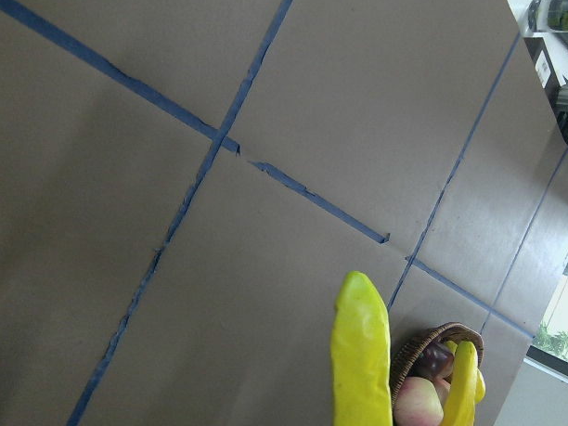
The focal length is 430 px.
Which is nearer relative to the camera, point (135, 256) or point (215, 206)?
point (135, 256)

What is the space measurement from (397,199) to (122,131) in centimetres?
37.9

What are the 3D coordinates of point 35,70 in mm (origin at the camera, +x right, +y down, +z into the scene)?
(-160, -92, 275)

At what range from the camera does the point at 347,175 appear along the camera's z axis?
1.647 feet

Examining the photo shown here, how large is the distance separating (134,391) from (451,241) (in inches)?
21.19

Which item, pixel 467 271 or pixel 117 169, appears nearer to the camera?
pixel 117 169

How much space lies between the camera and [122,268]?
0.352 metres

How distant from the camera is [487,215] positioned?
78.1cm

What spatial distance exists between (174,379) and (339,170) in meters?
0.279

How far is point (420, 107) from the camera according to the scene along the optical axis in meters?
0.558

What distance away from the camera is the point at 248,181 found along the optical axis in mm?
411

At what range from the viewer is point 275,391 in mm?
524

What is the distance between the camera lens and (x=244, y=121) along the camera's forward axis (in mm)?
390

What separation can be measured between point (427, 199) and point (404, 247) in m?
0.078

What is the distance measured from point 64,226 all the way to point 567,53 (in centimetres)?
114.6

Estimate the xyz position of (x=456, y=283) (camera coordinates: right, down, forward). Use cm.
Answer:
(30.7, 12.6, 77.3)

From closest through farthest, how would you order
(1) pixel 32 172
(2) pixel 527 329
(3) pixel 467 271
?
(1) pixel 32 172 → (3) pixel 467 271 → (2) pixel 527 329

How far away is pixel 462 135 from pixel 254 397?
0.468 m

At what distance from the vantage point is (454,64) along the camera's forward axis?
1.907 ft

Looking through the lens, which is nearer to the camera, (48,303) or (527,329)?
(48,303)

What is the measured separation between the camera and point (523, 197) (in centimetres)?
86.9

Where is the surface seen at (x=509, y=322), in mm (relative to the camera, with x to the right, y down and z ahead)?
(535, 259, 1024)

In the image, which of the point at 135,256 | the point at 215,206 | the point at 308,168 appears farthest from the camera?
the point at 308,168
